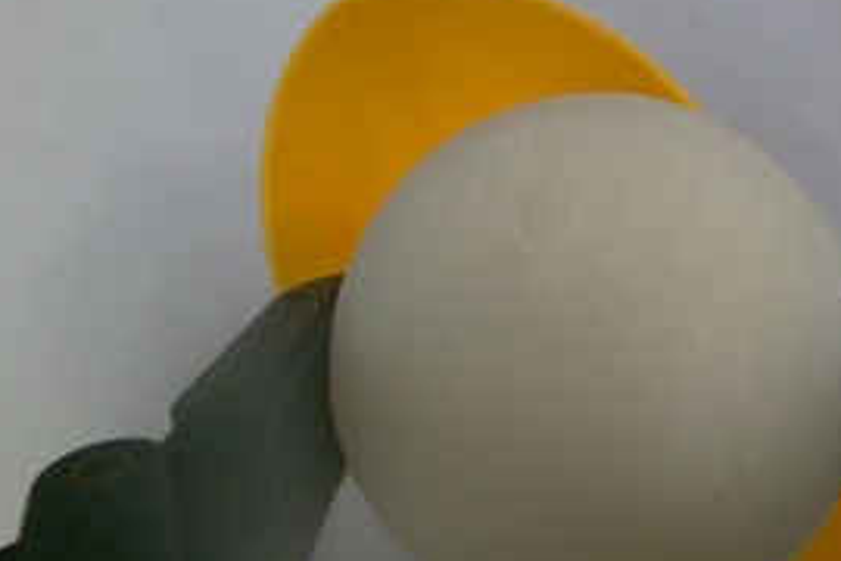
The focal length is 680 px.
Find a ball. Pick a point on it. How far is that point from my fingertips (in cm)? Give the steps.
Where the fingertips would meet: pixel (578, 316), depth ≈ 11.2 cm
Ball: pixel (602, 341), depth ≈ 6.7 cm
Forward = object depth - fingertip depth = 6.7 - 11.2 = -4.5 cm
Right of the fingertips ≈ -0.1 cm
Down from the fingertips ≈ 0.0 cm
Total distance = √(forward² + right² + down²) = √((-4.5)² + (-0.1)² + 0.0²) = 4.5 cm
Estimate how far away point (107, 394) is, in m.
0.166
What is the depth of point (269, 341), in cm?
7.8
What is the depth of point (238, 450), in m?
0.065
